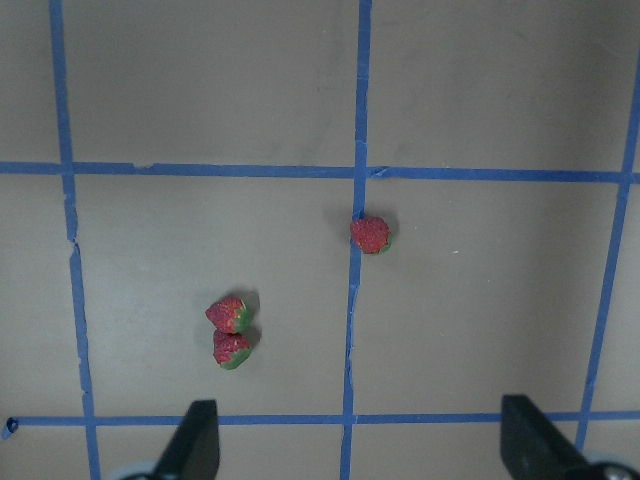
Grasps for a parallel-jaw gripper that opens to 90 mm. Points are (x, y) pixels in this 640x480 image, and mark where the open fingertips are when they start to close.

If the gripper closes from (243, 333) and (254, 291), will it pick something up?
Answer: No

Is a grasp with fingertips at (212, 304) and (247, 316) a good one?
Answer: No

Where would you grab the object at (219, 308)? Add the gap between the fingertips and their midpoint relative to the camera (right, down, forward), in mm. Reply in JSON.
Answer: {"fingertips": [[197, 298], [261, 321]], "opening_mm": 60, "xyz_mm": [-81, 61, 413]}

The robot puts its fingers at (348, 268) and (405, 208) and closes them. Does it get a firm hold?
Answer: Yes

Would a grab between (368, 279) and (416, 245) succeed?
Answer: No

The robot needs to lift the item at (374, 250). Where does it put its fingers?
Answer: [[345, 249], [394, 214]]

